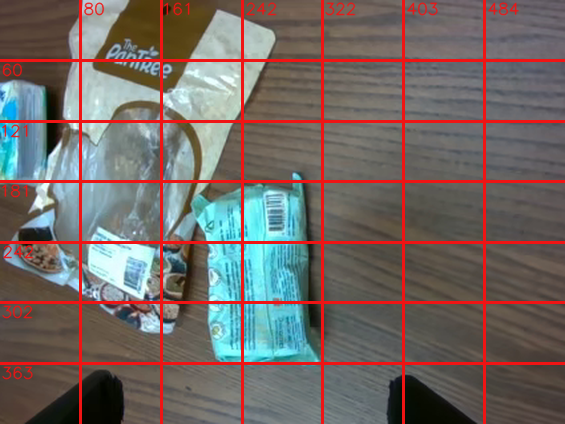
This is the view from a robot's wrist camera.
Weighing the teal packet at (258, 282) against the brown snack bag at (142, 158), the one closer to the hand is the teal packet.
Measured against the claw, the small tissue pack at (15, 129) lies left.
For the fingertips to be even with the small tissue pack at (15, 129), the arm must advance 24 centimetres.
